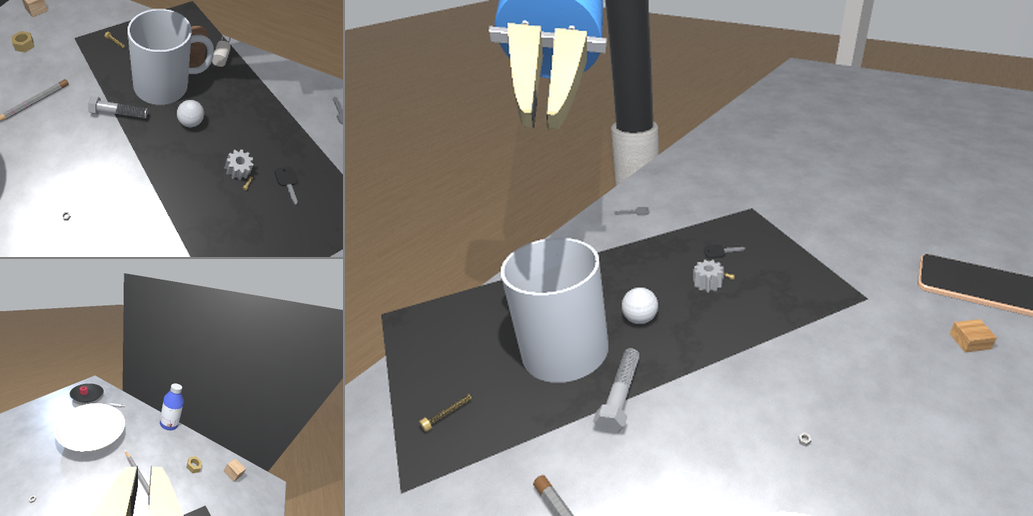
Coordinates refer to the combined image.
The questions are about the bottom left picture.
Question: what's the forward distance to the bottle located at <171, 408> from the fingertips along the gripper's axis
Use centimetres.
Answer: Roughly 34.6 centimetres ahead of the tips.

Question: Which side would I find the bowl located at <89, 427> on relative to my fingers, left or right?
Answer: Left, as far as I can tell.

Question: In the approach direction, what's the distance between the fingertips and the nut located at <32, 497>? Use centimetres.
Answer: I'd say 17.9 centimetres.

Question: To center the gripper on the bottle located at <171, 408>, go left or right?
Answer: That's right.

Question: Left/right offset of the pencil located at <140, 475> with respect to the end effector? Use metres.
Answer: It comes to 0.032 metres left.

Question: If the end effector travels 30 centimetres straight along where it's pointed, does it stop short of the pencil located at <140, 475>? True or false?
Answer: false

